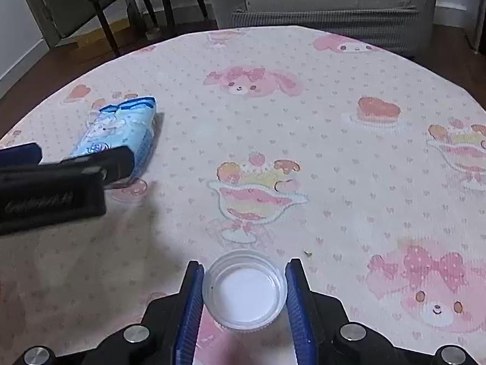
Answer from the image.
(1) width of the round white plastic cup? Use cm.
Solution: 3.2 centimeters.
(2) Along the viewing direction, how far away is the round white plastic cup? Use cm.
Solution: 12.6 centimeters.
